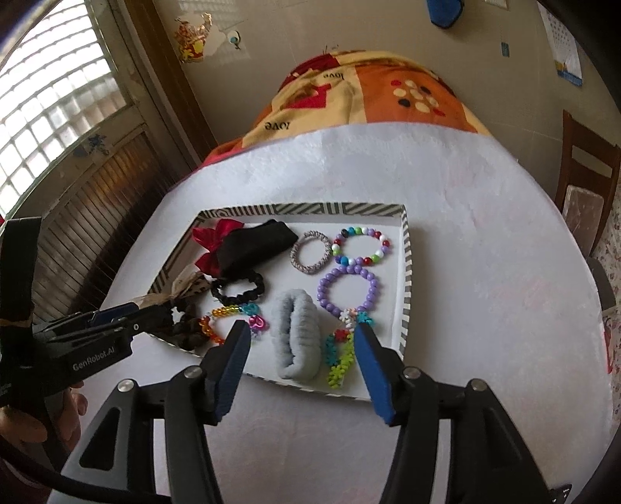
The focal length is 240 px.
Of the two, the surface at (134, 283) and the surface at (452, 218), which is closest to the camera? The surface at (452, 218)
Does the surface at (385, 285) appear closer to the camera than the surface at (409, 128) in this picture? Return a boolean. True
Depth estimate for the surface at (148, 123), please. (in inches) 20.6 inches
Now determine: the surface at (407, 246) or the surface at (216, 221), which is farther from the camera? The surface at (216, 221)
